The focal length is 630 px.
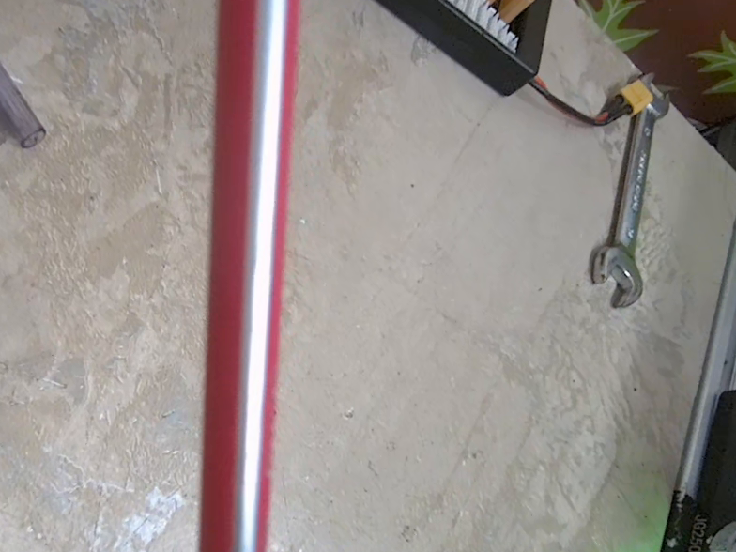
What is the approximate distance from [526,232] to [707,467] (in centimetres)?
15.0

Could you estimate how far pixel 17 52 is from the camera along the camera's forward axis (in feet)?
0.732

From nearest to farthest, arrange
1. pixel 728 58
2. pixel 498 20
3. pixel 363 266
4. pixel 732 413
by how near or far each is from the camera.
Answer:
pixel 363 266, pixel 498 20, pixel 732 413, pixel 728 58

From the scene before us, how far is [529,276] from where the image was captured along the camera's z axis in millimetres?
343

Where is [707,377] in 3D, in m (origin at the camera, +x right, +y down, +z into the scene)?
(0.178, 0.056, 0.398)

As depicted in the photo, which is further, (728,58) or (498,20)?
(728,58)

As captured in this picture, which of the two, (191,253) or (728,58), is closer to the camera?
(191,253)

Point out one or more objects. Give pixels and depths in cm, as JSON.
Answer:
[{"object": "red pencil", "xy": [244, 281], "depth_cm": 5.5}, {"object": "wrench", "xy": [628, 205], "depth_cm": 39.7}]

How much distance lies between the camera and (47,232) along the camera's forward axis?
0.209 m

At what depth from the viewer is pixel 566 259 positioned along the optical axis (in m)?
0.363

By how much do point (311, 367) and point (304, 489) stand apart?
4.6 centimetres

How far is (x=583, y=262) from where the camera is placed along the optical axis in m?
0.369

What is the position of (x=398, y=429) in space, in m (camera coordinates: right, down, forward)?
(0.011, 0.061, 0.271)

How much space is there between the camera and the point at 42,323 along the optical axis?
0.199m

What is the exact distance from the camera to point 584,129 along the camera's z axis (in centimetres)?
40.2

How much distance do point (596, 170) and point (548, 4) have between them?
0.086m

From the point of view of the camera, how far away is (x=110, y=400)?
0.670 feet

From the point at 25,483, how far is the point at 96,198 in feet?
0.330
